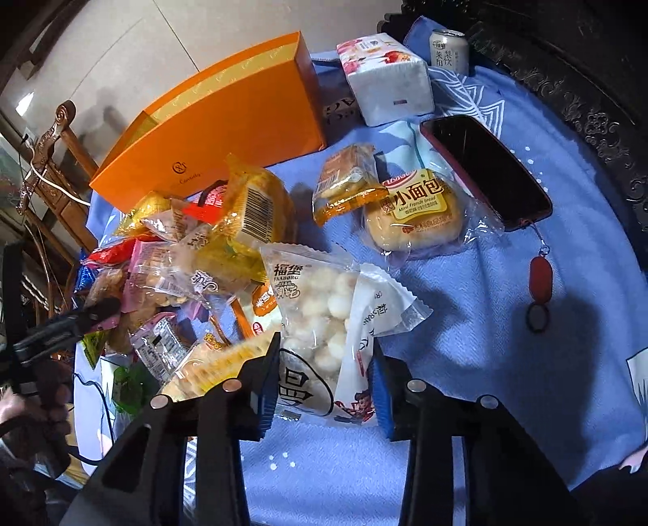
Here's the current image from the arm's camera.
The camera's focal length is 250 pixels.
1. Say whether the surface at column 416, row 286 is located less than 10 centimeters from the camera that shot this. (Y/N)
N.
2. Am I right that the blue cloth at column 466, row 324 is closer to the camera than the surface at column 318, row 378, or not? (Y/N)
N.
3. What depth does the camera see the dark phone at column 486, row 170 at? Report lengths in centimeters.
18.7 centimeters.
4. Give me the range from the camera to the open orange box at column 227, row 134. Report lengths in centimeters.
22.0 centimeters.
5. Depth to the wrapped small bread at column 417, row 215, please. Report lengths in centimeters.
15.2 centimeters.
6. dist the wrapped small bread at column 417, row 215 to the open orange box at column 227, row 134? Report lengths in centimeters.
20.9 centimeters.
